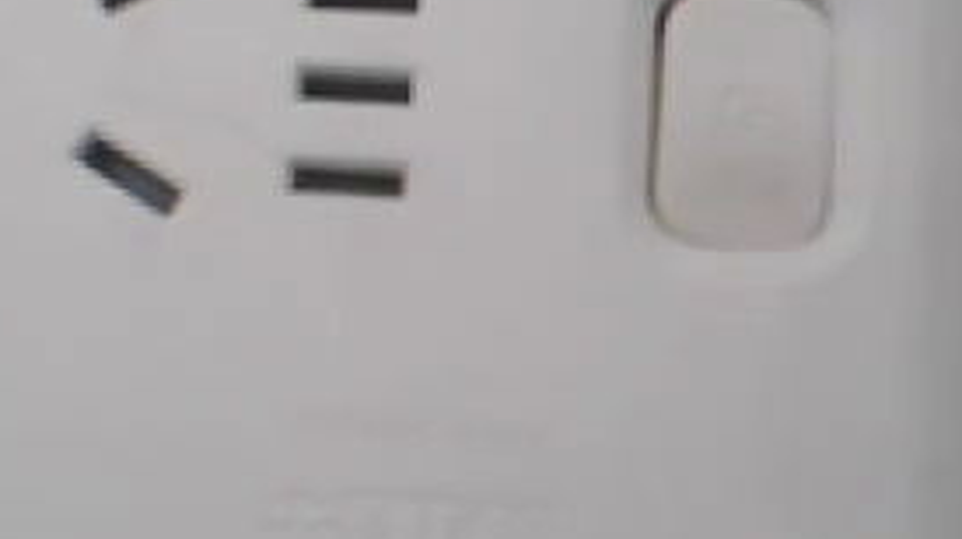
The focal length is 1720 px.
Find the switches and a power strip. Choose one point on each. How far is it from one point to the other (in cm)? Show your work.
Switches: at (739, 113), depth: about 11.0 cm
Power strip: at (411, 488), depth: about 10.3 cm
Difference in the image plane: about 3.1 cm
Depth difference = 11.0 - 10.3 = 0.7 cm
Straight-line distance = sqrt(difference in the image plane^2 + depth difference^2) = sqrt(3.1^2 + 0.7^2) = 3.2 cm
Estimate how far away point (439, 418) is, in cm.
10.4
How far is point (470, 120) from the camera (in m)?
0.109
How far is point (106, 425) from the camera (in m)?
0.104
